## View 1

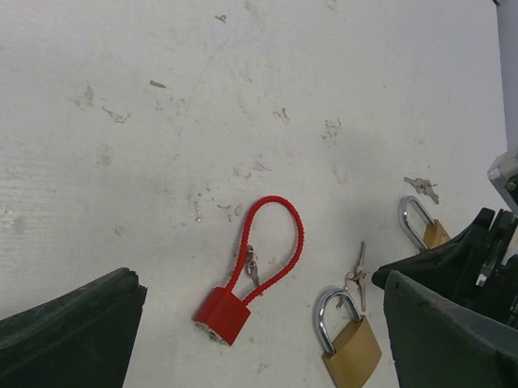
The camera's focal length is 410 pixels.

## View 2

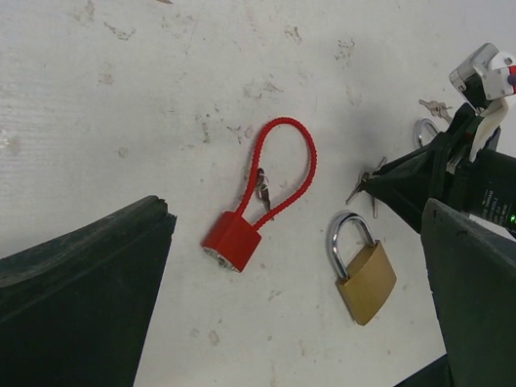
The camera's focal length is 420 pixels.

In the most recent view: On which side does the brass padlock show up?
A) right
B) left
A) right
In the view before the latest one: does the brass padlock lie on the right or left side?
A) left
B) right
B) right
